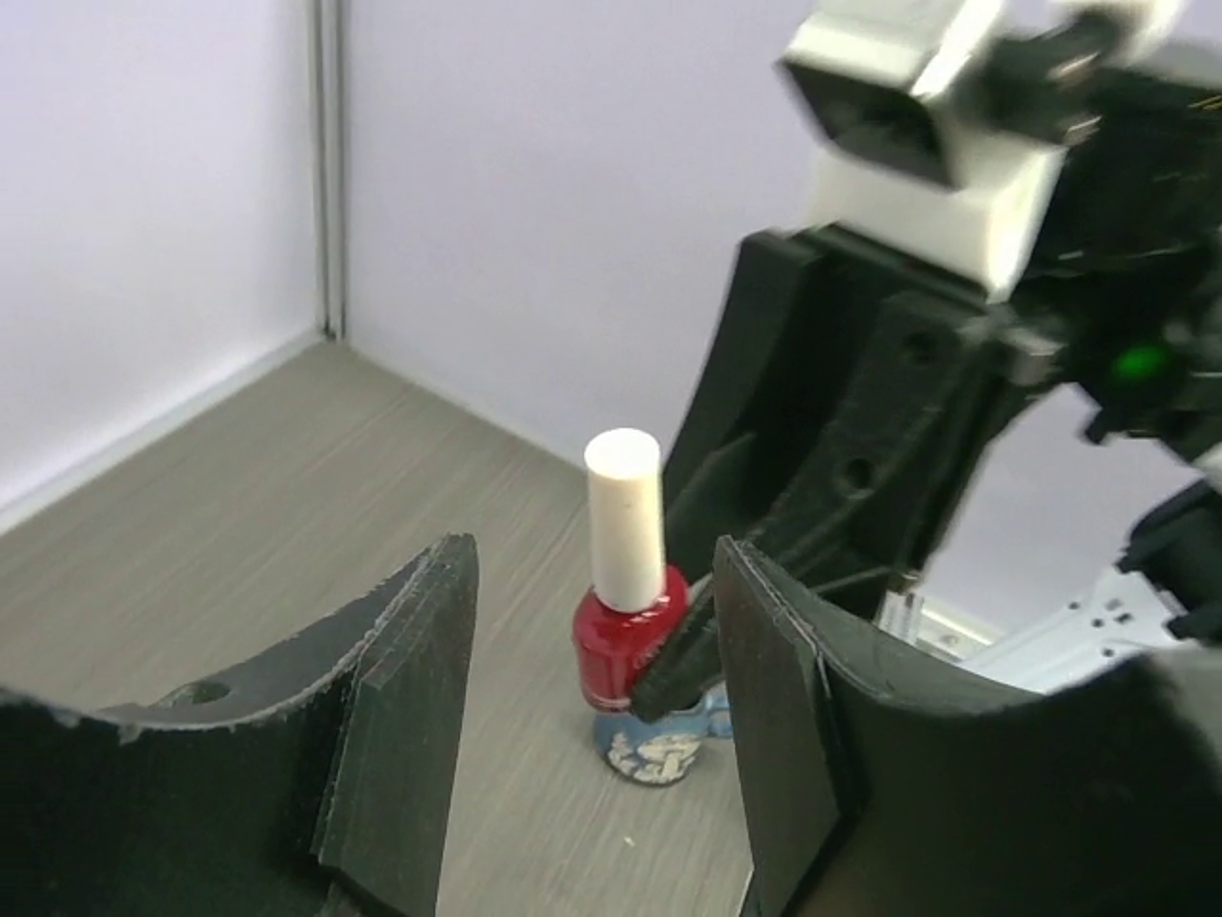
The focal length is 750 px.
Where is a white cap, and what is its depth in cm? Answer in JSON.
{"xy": [621, 457], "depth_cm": 15.1}
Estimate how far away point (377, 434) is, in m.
0.848
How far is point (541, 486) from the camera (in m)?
0.846
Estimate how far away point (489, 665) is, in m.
0.668
